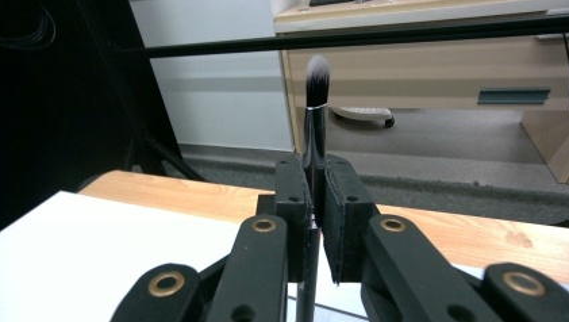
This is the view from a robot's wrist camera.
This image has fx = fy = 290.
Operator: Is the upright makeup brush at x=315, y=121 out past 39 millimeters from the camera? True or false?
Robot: True
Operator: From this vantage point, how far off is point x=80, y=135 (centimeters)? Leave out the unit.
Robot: 131.1
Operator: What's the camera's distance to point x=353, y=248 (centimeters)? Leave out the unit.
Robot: 7.9
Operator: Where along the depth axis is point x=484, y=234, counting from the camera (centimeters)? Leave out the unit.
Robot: 34.5
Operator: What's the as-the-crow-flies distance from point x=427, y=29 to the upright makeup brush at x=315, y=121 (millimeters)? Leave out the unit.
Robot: 886
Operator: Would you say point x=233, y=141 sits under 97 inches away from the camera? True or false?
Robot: True
